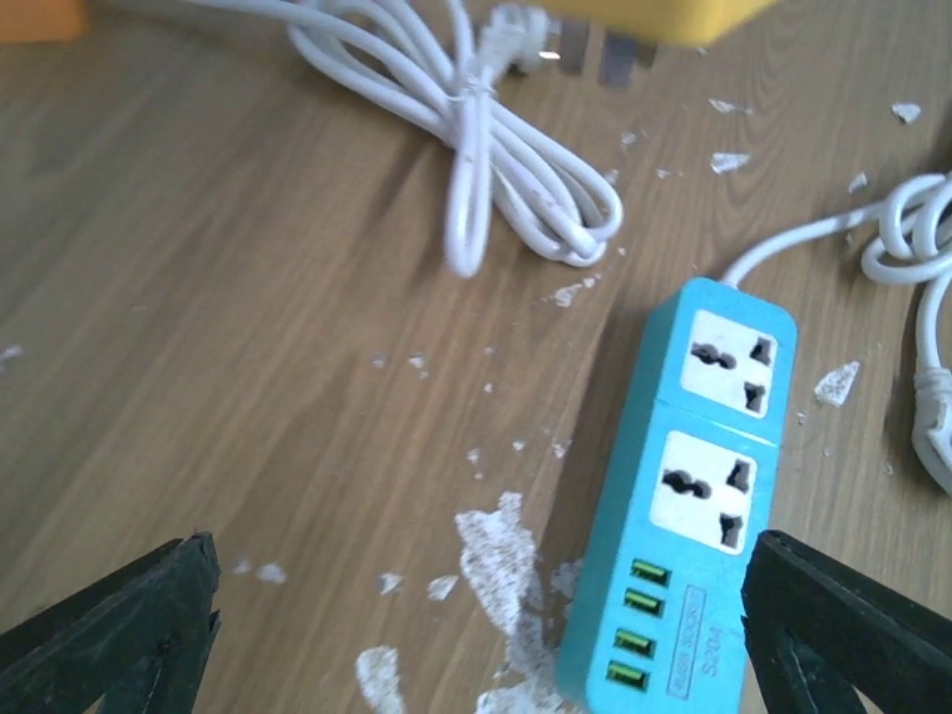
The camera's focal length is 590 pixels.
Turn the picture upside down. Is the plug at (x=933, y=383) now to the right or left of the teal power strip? left
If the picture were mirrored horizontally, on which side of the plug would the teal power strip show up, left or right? right
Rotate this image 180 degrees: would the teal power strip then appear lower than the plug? no
